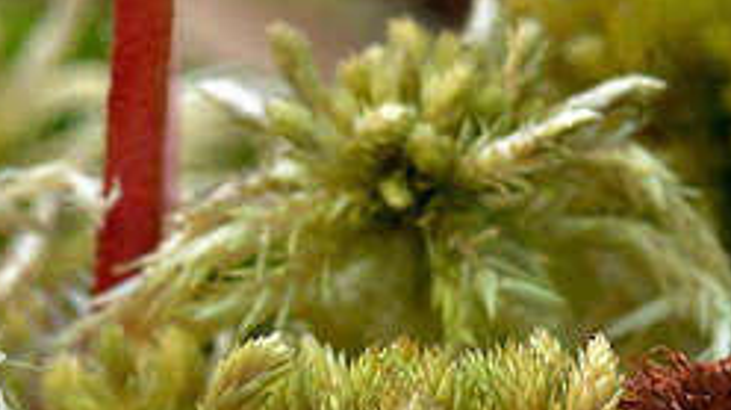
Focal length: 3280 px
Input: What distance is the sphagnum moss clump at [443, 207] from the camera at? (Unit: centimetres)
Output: 8.9 centimetres.
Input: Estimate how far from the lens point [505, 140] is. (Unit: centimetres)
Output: 8.8 centimetres.
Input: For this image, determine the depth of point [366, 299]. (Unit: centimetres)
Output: 8.9 centimetres.
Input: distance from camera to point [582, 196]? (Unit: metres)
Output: 0.092 metres.
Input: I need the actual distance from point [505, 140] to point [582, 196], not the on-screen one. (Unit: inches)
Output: 0.2 inches.
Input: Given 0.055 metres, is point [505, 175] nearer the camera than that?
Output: No.
